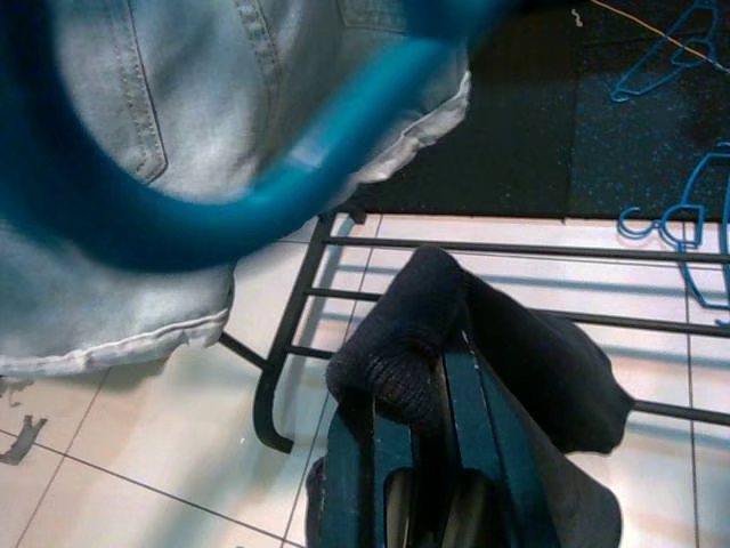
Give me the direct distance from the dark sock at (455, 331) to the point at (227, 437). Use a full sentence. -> The segment joining the dark sock at (455, 331) and the point at (227, 437) has a length of 31.4 inches.
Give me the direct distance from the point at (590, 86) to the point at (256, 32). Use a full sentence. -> The segment joining the point at (590, 86) and the point at (256, 32) has a length of 34.1 inches.
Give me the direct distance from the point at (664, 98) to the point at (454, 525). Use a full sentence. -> The segment joining the point at (664, 98) and the point at (454, 525) has a length of 37.6 inches.
